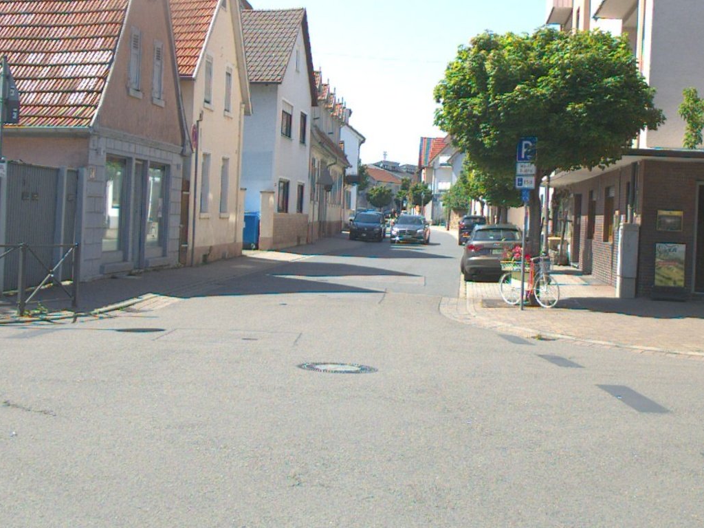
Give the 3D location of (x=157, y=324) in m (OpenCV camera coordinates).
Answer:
(-2.63, 0.77, 15.07)

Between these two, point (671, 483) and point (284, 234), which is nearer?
point (671, 483)

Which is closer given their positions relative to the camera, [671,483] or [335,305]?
[671,483]

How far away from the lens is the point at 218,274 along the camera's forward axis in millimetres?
26138

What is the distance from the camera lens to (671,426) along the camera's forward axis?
8.32 m

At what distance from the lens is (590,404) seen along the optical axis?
9.08 m

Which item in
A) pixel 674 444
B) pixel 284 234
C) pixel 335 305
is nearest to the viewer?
pixel 674 444

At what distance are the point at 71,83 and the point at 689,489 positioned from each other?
17.3m

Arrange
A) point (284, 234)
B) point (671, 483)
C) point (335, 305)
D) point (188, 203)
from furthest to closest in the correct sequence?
1. point (284, 234)
2. point (188, 203)
3. point (335, 305)
4. point (671, 483)

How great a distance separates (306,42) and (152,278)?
24.2m

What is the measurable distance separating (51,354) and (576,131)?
11629mm

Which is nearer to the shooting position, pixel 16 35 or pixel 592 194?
pixel 16 35

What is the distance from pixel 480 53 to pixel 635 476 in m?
14.9

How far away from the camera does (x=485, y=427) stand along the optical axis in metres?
7.93

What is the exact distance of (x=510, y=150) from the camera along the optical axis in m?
20.5

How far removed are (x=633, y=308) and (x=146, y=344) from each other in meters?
11.1

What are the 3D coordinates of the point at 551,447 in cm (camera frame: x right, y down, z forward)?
(130, 114, 728)

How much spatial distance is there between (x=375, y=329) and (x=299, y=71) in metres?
31.0

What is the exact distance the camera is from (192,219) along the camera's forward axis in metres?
28.3

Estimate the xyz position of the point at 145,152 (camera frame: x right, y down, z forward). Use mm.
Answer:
(-4518, -2326, 24209)

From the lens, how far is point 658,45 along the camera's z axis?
22.6 m

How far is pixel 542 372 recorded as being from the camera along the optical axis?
437 inches

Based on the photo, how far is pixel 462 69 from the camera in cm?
2133
